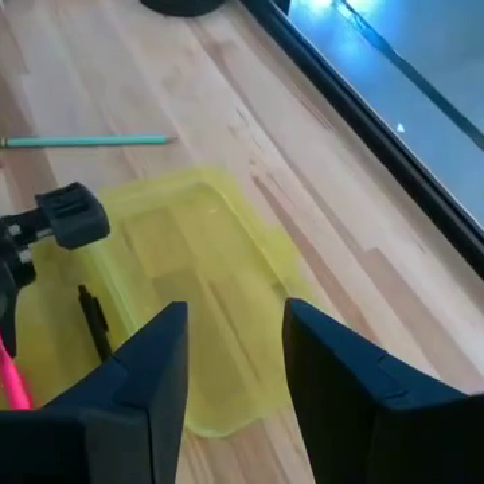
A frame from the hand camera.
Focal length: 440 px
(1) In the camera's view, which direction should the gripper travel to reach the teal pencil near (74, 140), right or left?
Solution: Left
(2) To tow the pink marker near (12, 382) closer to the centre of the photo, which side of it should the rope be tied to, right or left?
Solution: Right
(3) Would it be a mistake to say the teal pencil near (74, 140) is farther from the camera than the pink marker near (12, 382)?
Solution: No
